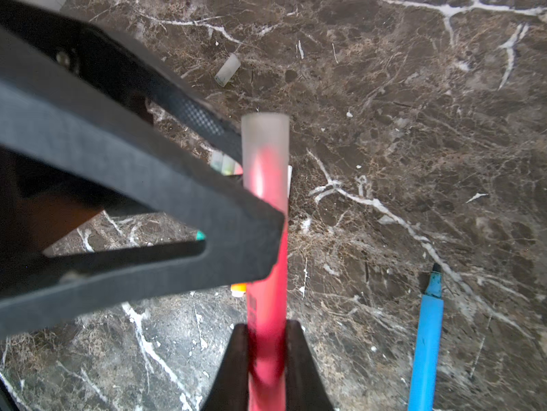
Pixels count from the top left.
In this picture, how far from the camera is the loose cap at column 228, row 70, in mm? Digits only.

286

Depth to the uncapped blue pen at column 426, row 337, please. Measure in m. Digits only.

0.184

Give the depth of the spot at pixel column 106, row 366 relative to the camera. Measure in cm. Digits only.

24.8

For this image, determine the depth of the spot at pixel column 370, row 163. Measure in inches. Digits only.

9.3

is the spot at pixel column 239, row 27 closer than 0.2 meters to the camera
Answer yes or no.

no

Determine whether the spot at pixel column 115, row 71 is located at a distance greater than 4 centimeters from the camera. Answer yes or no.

yes

